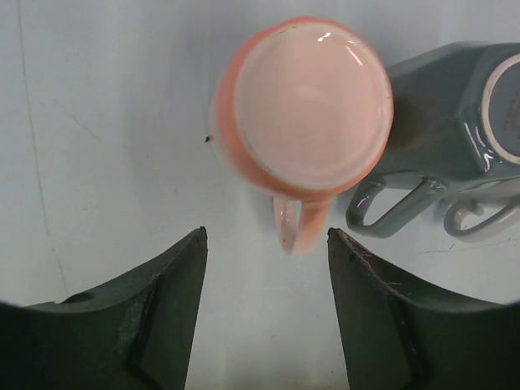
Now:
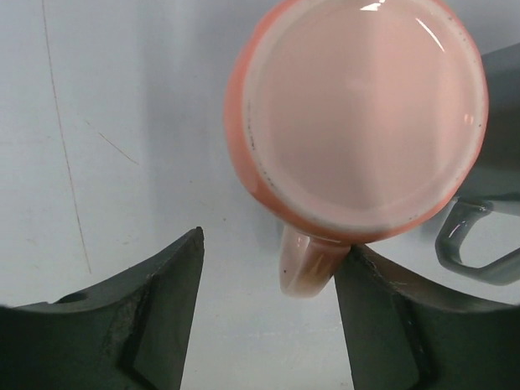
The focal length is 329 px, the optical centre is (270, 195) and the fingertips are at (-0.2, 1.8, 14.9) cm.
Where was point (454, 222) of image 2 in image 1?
[360, 197]
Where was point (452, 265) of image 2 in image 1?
[357, 227]
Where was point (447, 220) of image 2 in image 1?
[355, 195]
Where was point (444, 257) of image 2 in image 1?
[352, 223]
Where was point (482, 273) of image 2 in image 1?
[373, 228]
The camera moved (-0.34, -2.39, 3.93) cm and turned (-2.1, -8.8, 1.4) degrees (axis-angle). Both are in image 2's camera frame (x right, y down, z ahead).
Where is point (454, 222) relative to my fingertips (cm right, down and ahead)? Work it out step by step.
In image 1: (360, 197)
Lens distortion: small
Without the rotation = (360, 197) rotated by (2.1, 8.8, -1.4) degrees = (417, 182)
Disparity in y = 182 - 222 = -40 px
Pixels from centre = 182 - 195 = -13 px
Depth = (focal length * move down - pixels from centre * move ahead) / disparity = (329 * (-2.39) - (-13) * 3.93) / (-40) = (-786.31 - (-51.09)) / (-40) = -735.22 / (-40) = 18.4 cm
Right of the camera = (x - centre x) * depth / focal length = (454 - 270) * 18.4 / 329 = 10.3 cm
Down from the camera = (y - centre y) * depth / focal length = (222 - 195) * 18.4 / 329 = 1.5 cm
From the fingertips = (right, down, depth) - fingertips = (10.3, 1.5, 18.4) - (-0.2, 1.8, 14.9) = (10.5, -0.3, 3.5) cm
Between the fingers? no
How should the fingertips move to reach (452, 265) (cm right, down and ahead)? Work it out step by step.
In image 1: (357, 227)
Lens distortion: small
Without the rotation = (357, 227) rotated by (2.1, 8.8, -1.4) degrees = (414, 213)
Disparity in y = 213 - 265 = -52 px
Pixels from centre = 213 - 195 = 18 px
Depth = (focal length * move down - pixels from centre * move ahead) / disparity = (329 * (-2.39) - 18 * 3.93) / (-52) = (-786.31 - 70.74) / (-52) = -857.05 / (-52) = 16.5 cm
Right of the camera = (x - centre x) * depth / focal length = (452 - 270) * 16.5 / 329 = 9.1 cm
Down from the camera = (y - centre y) * depth / focal length = (265 - 195) * 16.5 / 329 = 3.5 cm
From the fingertips = (right, down, depth) - fingertips = (9.1, 3.5, 16.5) - (-0.2, 1.8, 14.9) = (9.3, 1.7, 1.6) cm
Between the fingers? no
